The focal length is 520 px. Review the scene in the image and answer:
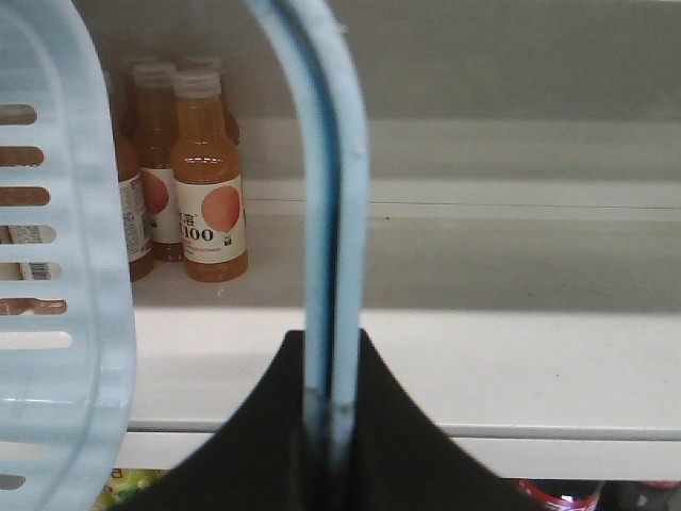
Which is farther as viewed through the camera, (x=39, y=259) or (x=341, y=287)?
(x=39, y=259)

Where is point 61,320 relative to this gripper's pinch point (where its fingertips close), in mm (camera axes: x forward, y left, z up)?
(109, 118, -8)

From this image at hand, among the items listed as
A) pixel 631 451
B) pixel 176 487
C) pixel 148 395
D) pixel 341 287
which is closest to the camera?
pixel 176 487

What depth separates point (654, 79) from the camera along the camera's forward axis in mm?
580

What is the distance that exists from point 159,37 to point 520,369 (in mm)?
517

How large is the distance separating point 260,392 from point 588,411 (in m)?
0.37

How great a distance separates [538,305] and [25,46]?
46.3 centimetres

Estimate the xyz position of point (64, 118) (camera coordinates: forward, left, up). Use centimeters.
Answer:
(22.2, 11.2, 4.9)

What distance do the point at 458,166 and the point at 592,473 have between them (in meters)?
0.37

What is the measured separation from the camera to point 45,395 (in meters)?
0.23

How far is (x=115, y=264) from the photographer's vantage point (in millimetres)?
236

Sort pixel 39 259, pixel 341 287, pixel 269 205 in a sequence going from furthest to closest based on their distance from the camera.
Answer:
pixel 269 205 → pixel 39 259 → pixel 341 287

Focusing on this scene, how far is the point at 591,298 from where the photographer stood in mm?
514

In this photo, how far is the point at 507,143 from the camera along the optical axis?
2.033 ft

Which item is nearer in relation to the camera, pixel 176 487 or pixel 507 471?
pixel 176 487

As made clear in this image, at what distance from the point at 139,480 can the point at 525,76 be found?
549 mm

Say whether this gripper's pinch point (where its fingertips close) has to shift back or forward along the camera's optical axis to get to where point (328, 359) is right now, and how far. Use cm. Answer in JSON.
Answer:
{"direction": "back", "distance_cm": 3.0}

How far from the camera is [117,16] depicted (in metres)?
0.59

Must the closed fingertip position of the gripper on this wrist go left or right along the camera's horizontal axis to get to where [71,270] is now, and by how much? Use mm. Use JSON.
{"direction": "left", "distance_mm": 114}

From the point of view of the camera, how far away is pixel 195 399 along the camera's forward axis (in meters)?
0.41

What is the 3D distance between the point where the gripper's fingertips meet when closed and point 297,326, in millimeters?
372

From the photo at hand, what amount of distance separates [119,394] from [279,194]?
18.45 inches

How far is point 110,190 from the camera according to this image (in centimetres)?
22.9

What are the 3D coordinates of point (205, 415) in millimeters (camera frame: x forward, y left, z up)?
(394, 93, -136)

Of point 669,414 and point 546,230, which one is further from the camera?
point 546,230

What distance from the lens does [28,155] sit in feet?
0.71

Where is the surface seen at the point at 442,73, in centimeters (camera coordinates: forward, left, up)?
(59.8, -12.9, 18.4)
